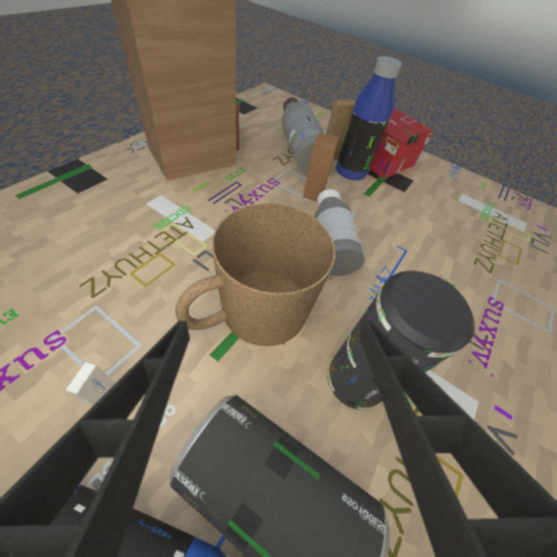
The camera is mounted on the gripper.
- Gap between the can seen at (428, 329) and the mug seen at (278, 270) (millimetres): 37
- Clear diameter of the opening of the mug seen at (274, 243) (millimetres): 94
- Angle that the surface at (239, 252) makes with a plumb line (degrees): 3
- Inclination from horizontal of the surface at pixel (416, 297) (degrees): 0
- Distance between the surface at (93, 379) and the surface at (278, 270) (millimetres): 193
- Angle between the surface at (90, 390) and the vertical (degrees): 0
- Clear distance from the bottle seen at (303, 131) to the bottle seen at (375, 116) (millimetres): 16
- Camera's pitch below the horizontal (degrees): 53
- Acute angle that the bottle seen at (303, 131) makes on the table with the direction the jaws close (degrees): 80
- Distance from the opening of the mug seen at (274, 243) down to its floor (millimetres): 92
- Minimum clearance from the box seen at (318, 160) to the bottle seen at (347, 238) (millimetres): 19
